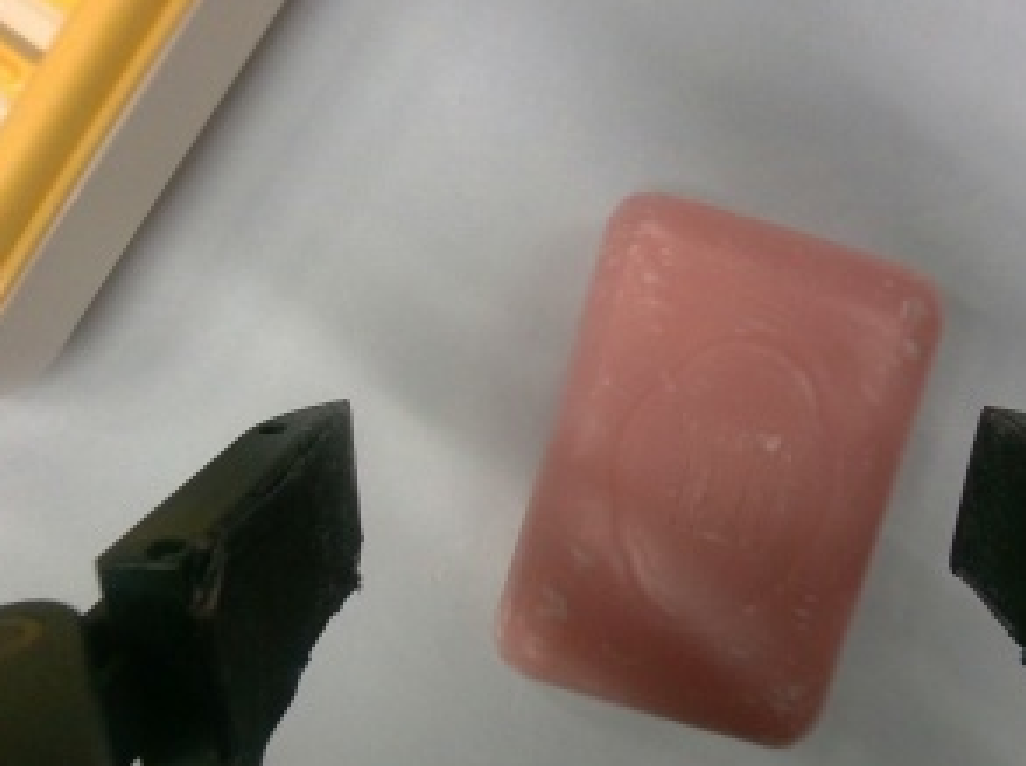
How long would the pink soap bar be if I held it up to a ruler? (in mm)
74 mm.

How far off is the yellow soap dish at x=26, y=99 from the pink soap bar at x=758, y=337? (in mm)
106 mm.

The pink soap bar: how wide? (in mm)
50 mm.

